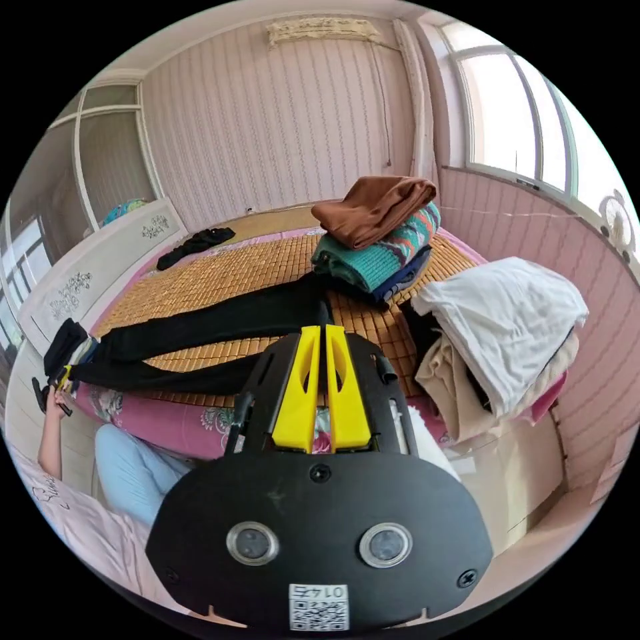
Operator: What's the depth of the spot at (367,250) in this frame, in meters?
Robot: 0.403
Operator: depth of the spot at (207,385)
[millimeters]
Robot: 347
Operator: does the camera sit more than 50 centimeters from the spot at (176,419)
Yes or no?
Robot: No
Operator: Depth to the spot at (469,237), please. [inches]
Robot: 46.1
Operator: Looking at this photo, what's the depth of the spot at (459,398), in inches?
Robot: 8.7
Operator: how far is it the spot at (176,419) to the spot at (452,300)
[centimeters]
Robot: 59.0
